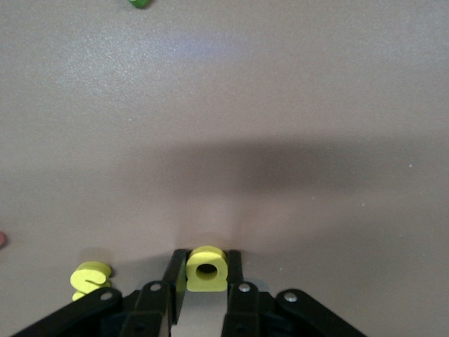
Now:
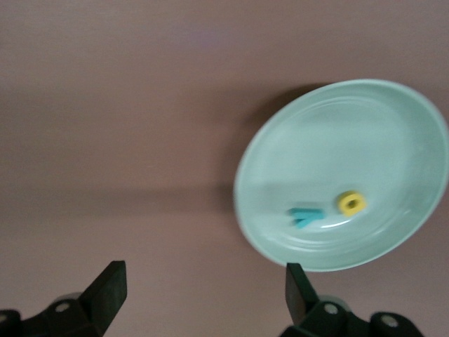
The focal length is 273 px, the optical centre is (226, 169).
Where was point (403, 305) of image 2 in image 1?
out of view
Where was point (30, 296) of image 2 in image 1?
out of view
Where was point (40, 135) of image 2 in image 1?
[238, 123]
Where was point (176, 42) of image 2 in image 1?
out of view
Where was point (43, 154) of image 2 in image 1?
[237, 156]
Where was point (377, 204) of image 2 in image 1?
out of view
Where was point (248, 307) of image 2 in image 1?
out of view
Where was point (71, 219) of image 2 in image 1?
[263, 276]
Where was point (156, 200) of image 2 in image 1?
[415, 228]
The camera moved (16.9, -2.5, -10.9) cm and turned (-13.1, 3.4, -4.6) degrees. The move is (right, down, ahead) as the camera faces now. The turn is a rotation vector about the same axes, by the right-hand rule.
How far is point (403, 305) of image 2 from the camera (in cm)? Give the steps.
Match in image 1: out of view, so can't triangulate
Depth by eye ~ 35.6 cm
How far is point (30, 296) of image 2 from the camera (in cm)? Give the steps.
Match in image 1: out of view, so can't triangulate
Depth by eye ~ 32.2 cm
